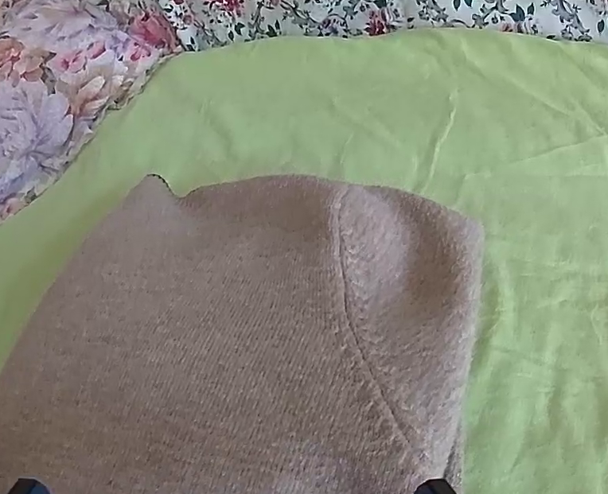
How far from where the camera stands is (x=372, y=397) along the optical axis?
17.2 cm

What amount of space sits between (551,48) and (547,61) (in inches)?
0.81

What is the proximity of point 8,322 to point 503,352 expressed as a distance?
1.158 feet

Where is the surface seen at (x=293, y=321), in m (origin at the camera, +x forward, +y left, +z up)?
(0.209, 0.005, -0.032)

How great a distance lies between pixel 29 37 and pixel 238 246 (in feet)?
1.67

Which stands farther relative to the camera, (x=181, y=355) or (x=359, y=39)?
(x=359, y=39)

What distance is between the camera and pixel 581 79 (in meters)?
0.38

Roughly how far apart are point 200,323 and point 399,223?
0.380ft

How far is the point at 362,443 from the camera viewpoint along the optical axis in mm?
157

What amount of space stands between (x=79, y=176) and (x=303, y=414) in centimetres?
43.9

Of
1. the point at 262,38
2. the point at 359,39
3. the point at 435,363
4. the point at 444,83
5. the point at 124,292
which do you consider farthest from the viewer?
the point at 262,38

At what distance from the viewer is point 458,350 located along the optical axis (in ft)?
0.62

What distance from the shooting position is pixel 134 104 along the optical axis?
0.57 metres

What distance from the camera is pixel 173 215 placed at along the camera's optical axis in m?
0.32

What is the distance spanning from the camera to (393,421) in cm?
16.2

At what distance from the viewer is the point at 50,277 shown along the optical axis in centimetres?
37.0

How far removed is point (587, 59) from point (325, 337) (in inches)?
15.40

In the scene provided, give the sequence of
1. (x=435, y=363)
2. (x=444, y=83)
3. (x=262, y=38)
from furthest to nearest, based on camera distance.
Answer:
(x=262, y=38)
(x=444, y=83)
(x=435, y=363)

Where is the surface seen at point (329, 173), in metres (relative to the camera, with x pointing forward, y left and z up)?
(0.388, -0.021, 0.059)

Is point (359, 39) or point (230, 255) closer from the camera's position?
point (230, 255)

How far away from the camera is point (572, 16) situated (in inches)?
15.75

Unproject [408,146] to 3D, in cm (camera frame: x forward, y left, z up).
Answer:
(38.6, -8.4, 8.2)
